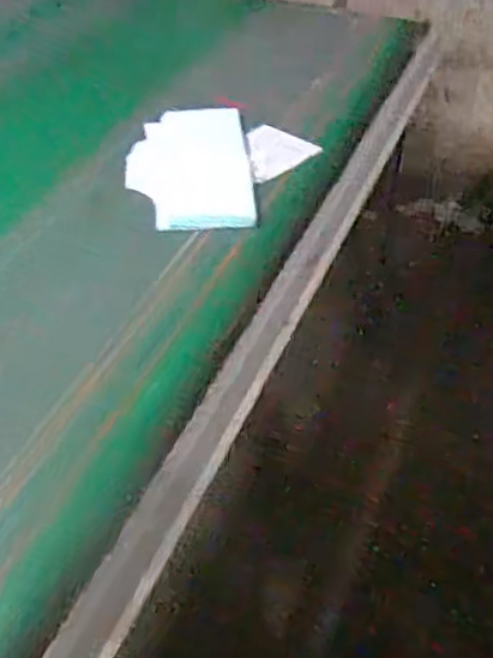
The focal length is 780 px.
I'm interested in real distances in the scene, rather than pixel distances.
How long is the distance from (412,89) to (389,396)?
71.5 centimetres

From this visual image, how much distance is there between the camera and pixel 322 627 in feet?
2.462

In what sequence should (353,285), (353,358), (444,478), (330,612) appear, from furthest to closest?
(353,285) > (353,358) > (444,478) > (330,612)

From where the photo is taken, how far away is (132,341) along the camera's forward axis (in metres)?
0.904

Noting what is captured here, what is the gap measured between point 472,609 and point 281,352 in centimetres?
32.9

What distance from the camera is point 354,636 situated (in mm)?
749

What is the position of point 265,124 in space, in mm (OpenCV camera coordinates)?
(33, -353, 1319)

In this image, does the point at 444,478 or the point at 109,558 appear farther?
the point at 444,478

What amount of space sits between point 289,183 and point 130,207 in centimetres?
24.6

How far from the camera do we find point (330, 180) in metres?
1.150

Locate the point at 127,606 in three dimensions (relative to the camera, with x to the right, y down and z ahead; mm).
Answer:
(-103, 237, 683)

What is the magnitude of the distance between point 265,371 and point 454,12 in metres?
2.134

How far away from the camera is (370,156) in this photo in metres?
1.234

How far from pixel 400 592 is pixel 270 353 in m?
0.287

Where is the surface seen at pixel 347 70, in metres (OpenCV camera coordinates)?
(0.194, -0.497, 1.468)

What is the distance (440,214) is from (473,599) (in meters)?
2.047

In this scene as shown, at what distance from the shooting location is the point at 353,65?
4.838 ft

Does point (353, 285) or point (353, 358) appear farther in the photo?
point (353, 285)

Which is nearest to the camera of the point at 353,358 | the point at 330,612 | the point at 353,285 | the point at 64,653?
the point at 64,653

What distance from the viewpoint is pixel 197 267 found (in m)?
1.044

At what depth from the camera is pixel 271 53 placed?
4.430 feet

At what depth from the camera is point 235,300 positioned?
100.3 cm

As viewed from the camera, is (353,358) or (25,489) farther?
(353,358)
